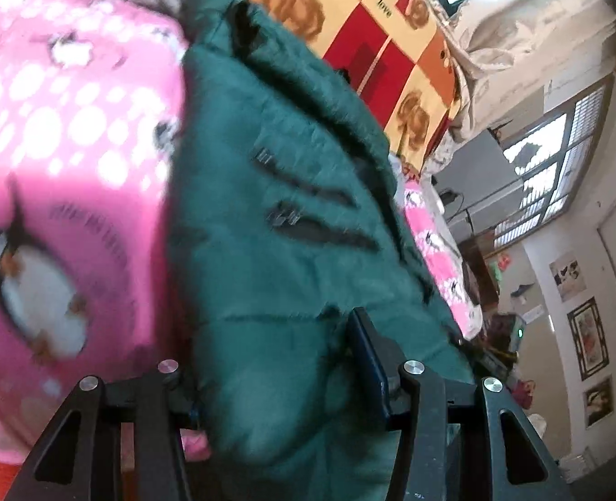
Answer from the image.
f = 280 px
Input: What's the depth of the spot at pixel (88, 110) in this frame? (in centimetres) No need to be exact. Answer in a sentence.
Output: I'd say 9 cm.
Input: How much larger is the depth of the spot at pixel (179, 210) than that of the spot at pixel (105, 366)? (in centimetres) No need to be exact. Tell me briefly.
Output: 3 cm, approximately.
Input: please estimate depth for the spot at pixel (223, 21)
(in centimetres) No need to be exact. Answer in a sentence.
Output: It's 20 cm away.
Input: Please estimate how far the spot at pixel (105, 366) lies from the spot at pixel (88, 110). (in centimetres) No need to be exact. Tell me briefly.
Output: approx 11 cm
Input: In this picture, how far from the camera is the spot at pixel (318, 444)? (in centimetres) No need to be exact. Tell me briefly.
Output: Somewhere near 8 cm.
Input: Is the camera closer to the spot at pixel (61, 200) than to the spot at pixel (357, 39)? Answer yes or no.
Output: yes
Input: In three-dimensional space, how far apart are the spot at pixel (318, 444) and the spot at pixel (357, 39)? (in centimetres) No need to be exact. Tell me briefly.
Output: Approximately 69 cm.
